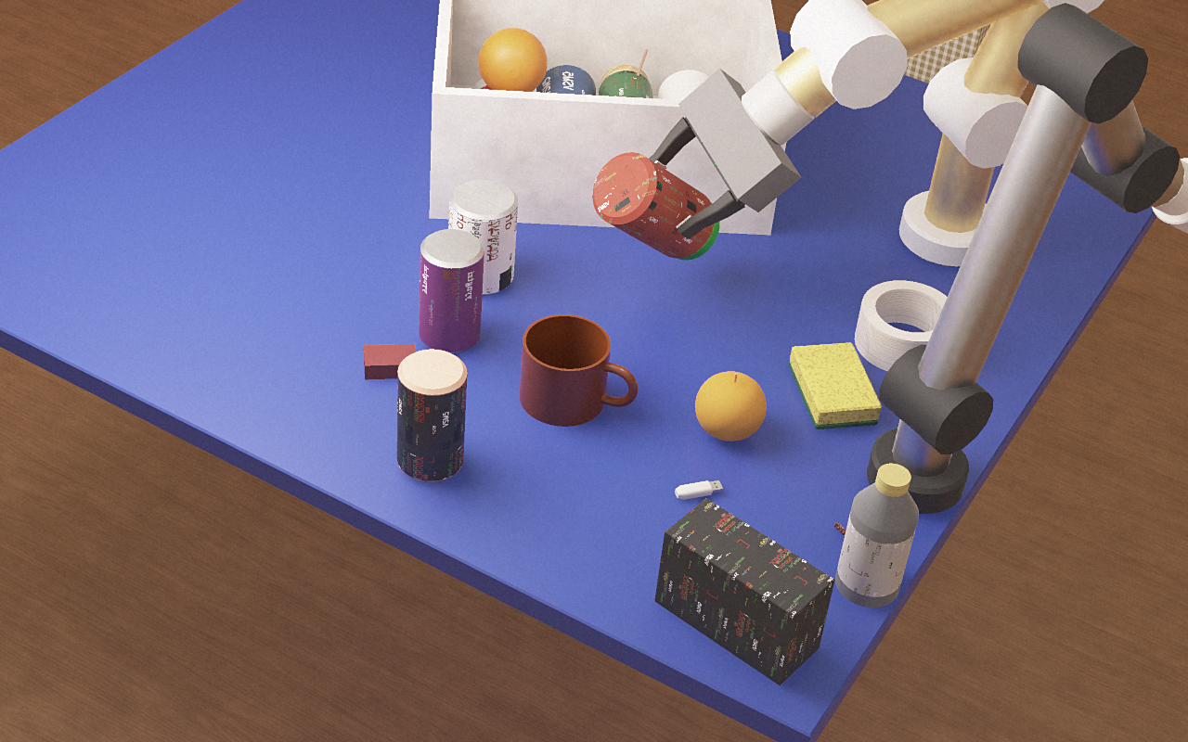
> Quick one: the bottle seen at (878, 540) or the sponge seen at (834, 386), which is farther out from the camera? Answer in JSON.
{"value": "sponge"}
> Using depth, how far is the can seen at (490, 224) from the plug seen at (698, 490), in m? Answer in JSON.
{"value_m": 0.38}
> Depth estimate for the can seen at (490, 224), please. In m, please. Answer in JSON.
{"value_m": 2.01}
